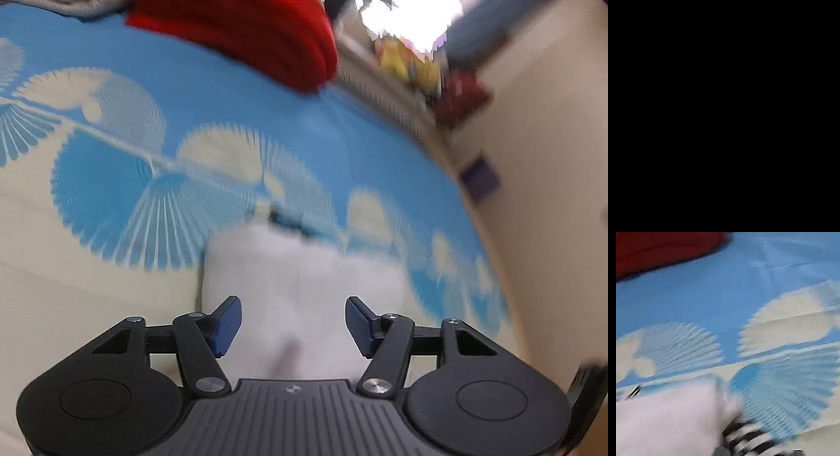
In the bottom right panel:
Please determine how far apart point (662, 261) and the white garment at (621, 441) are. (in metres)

0.600 metres

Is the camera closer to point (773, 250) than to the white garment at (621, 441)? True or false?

false

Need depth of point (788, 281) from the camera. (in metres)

0.541 metres

